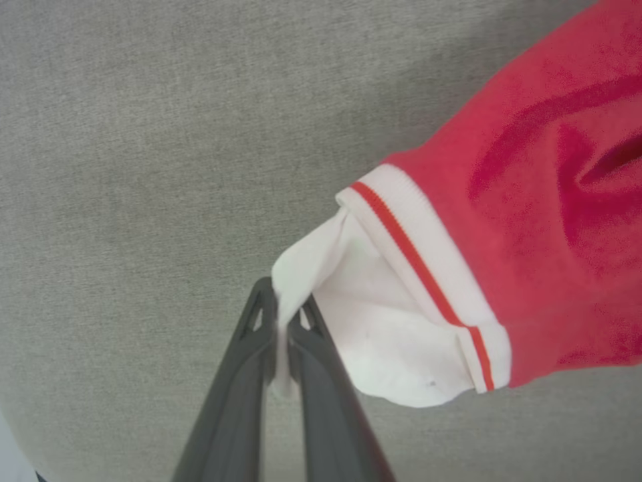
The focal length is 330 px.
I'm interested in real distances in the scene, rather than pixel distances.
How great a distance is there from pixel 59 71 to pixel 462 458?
0.998ft

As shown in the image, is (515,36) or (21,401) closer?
(515,36)

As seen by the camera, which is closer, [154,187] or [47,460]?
[154,187]

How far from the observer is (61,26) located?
15.5cm

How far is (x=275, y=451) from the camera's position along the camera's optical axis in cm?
18.4

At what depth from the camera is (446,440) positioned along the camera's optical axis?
0.591 ft

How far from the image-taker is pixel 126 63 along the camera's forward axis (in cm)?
15.3

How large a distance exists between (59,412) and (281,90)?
0.783ft

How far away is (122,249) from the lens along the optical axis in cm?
16.7

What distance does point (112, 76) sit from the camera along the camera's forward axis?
0.154m

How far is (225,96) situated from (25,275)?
16.4cm

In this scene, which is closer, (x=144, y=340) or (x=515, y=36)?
(x=515, y=36)

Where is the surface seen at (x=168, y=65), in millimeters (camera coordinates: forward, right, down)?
(151, -75, -87)

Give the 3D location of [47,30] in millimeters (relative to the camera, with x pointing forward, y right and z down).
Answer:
(156, -151, -117)

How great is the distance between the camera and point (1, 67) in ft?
0.529

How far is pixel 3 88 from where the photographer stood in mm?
163

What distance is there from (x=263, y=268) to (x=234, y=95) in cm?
8.4

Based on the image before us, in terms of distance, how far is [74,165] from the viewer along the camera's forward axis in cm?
16.3

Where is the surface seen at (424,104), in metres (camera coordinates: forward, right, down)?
(0.144, 0.045, -0.059)

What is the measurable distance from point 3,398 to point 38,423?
0.029 metres

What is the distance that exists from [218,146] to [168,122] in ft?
0.097
